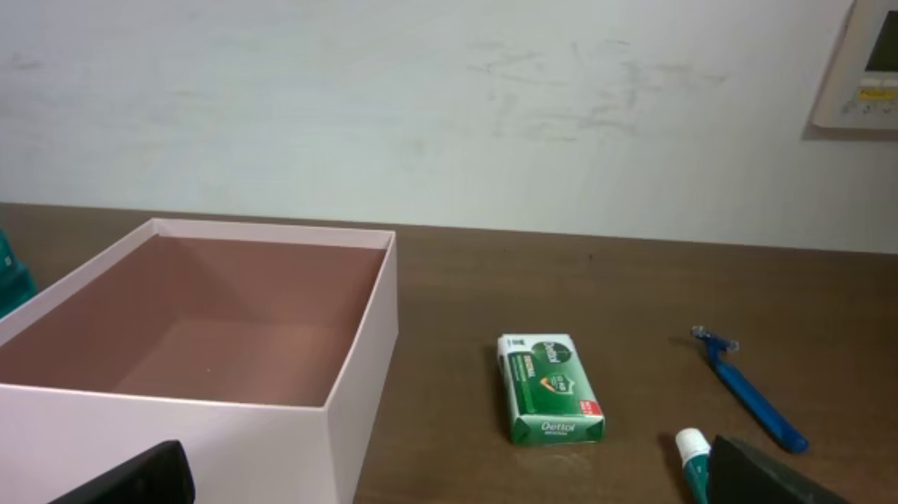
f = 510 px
1. Before I do anything, I need to know how wide the green soap pack is.
A: 26 mm
B: 12 mm
C: 55 mm
C
2. What's the z-distance of the green soap pack from the camera?
A: 164 mm
B: 315 mm
B
